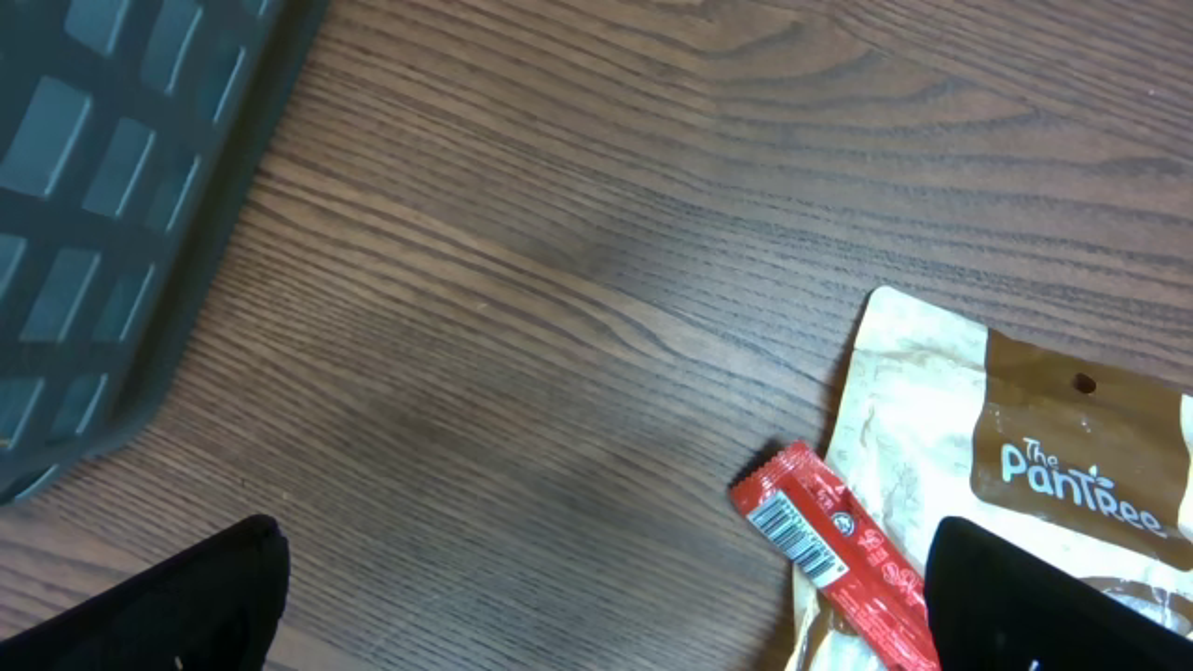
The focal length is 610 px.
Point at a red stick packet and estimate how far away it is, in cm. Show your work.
Location: (793, 500)
Endpoints: (822, 590), (881, 534)
Apparent size = √((881 - 822)² + (590 - 534)²) = 81 px
Physical size ≈ 2.7 cm
Distance = focal length · physical size / apparent size = 610 · 2.7 / 81 = 20.3 cm
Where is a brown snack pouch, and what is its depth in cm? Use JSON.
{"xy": [996, 431], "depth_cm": 20.0}
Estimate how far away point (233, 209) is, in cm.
22.5
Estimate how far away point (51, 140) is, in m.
0.13
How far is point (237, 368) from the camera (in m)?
0.23
